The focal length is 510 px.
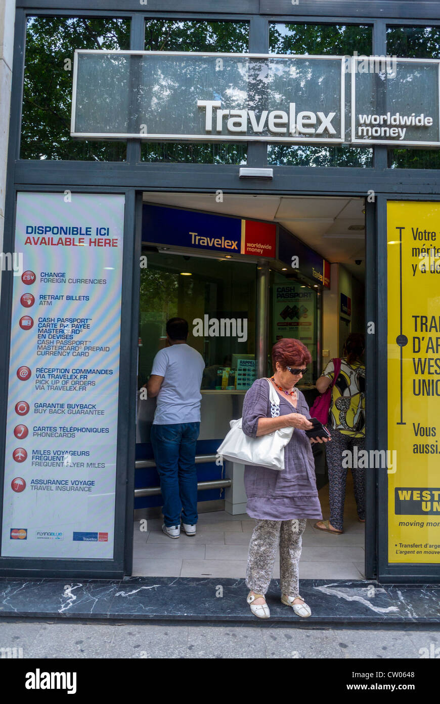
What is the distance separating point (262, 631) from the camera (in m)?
2.89

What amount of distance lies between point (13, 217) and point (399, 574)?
11.7ft

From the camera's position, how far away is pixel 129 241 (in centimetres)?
352

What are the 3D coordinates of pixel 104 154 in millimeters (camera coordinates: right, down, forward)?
(-808, -1378, 3564)

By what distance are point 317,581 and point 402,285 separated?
2105 mm

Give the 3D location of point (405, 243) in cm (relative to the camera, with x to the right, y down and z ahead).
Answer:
(130, -76, 356)

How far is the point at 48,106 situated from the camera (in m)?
3.59

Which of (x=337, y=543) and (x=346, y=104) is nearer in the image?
(x=346, y=104)

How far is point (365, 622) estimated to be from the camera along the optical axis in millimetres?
2961

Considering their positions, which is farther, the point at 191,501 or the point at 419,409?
the point at 191,501

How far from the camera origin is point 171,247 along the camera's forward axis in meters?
5.12

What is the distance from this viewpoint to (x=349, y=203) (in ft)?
16.9

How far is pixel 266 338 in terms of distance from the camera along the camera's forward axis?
589 centimetres

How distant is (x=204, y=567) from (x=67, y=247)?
2.48 meters

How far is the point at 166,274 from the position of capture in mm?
5414

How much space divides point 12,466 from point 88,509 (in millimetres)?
597

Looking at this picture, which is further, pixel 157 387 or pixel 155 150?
pixel 157 387

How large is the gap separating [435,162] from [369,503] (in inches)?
95.9

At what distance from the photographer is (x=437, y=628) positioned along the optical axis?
9.71ft

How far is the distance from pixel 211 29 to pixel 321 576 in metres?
3.95

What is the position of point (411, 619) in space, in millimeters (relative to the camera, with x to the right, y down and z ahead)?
(1115, 1549, 2959)
